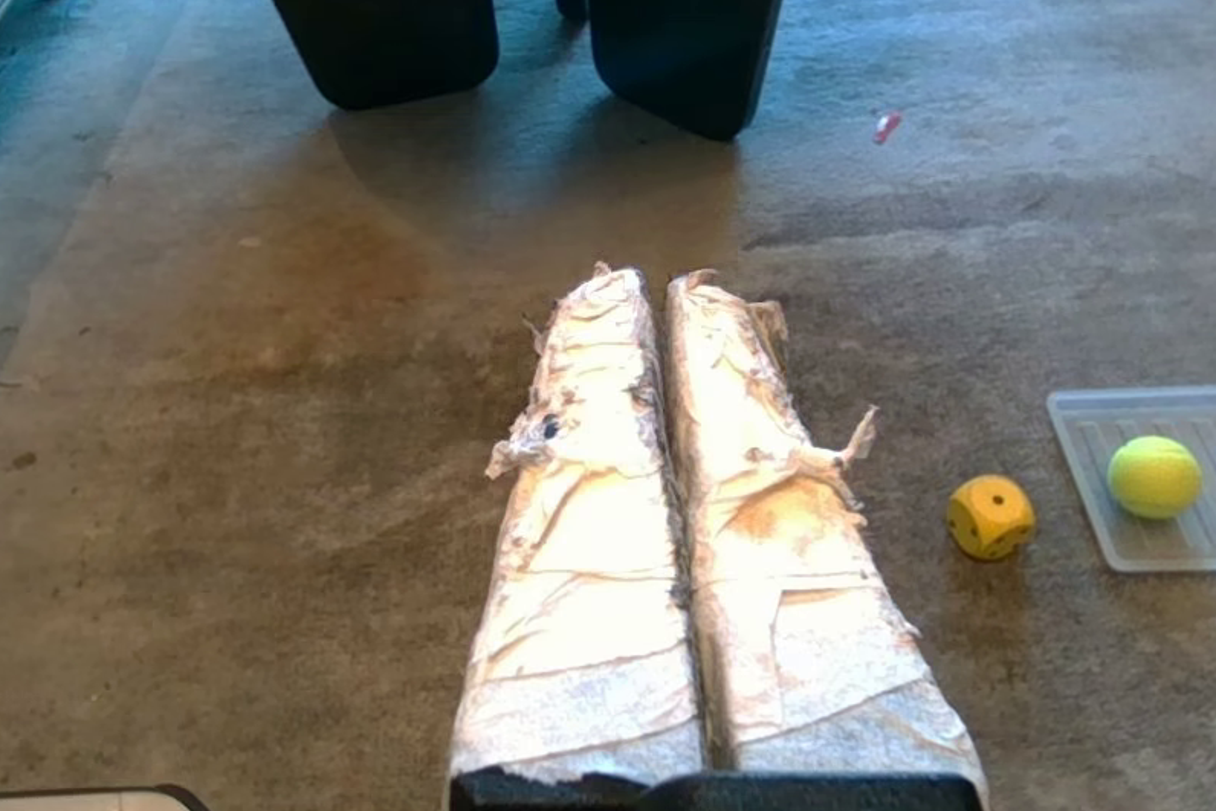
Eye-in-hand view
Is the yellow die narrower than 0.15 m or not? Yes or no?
Yes.
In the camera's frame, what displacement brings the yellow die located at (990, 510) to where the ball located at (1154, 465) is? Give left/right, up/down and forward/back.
0.140 m to the right, then 0.034 m up, then 0.017 m forward.
